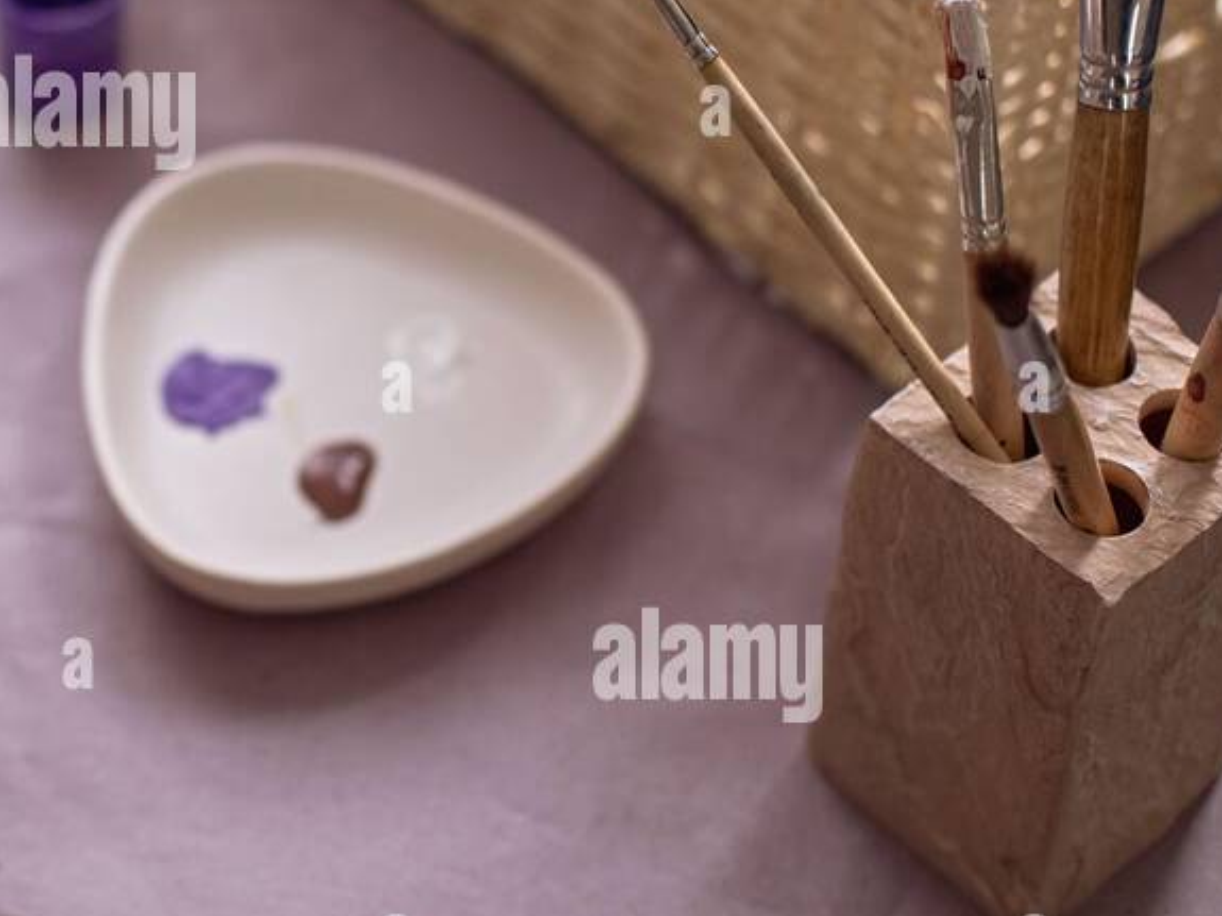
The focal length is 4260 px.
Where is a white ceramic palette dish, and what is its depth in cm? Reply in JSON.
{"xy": [336, 381], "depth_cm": 102.7}
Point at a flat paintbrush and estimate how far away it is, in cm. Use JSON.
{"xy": [1121, 24], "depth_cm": 81.5}
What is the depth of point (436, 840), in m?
0.93
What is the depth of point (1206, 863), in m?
0.91
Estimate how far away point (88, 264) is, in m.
1.06
